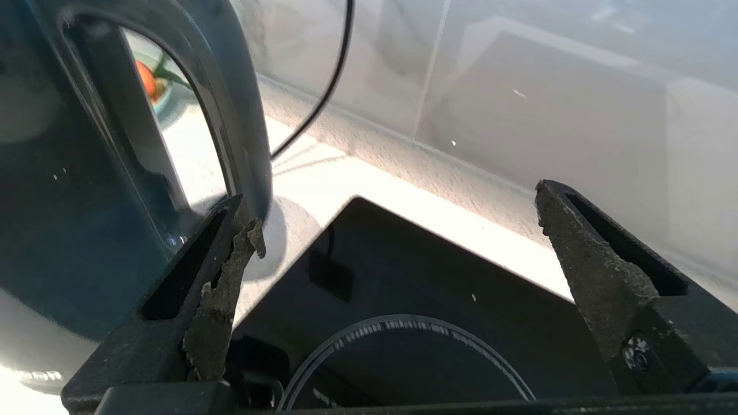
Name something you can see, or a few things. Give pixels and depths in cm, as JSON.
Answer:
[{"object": "handle", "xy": [231, 114], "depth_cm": 17.2}]

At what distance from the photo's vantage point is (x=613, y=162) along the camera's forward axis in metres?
0.30

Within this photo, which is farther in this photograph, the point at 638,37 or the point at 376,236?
the point at 376,236

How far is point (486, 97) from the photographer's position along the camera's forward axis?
12.62 inches

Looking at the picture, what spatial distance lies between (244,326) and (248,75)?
0.18 m

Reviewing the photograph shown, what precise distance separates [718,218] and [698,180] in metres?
0.04

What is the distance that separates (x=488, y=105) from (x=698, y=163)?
6.24 inches

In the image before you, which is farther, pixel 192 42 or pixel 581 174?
pixel 581 174

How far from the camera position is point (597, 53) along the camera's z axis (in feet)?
0.86

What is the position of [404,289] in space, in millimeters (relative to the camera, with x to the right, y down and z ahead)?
(29, 65, 310)

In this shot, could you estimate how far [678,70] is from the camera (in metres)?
0.25

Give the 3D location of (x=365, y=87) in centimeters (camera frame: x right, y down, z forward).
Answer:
(-0.4, -12.2, 37.3)

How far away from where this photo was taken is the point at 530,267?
13.63 inches

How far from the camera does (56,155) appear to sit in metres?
0.16

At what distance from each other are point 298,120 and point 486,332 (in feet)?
0.95

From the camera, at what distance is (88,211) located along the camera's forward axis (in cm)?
18.1

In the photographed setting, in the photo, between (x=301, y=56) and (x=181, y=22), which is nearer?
(x=181, y=22)

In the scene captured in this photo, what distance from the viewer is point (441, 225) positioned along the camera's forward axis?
367mm
